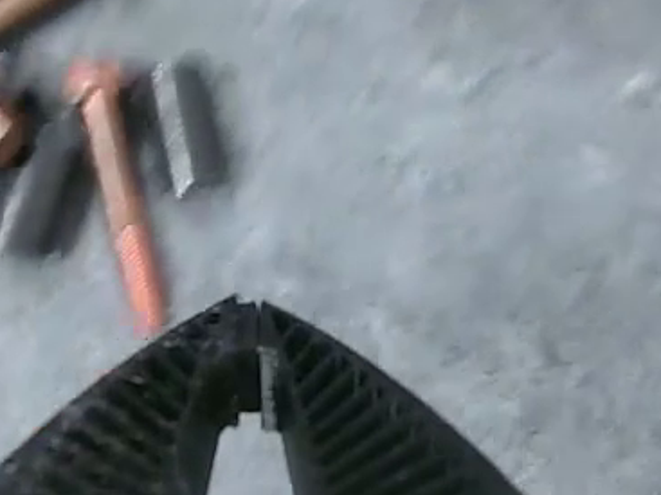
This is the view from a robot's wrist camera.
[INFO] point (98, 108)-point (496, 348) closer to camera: Point (98, 108)
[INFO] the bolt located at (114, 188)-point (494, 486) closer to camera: Point (494, 486)
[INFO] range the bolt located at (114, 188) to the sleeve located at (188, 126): 25 mm
